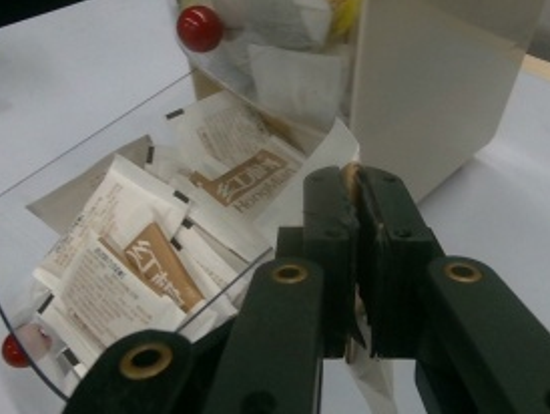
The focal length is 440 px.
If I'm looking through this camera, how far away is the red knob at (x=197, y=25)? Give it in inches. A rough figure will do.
6 inches
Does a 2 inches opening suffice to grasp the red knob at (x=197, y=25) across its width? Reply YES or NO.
YES
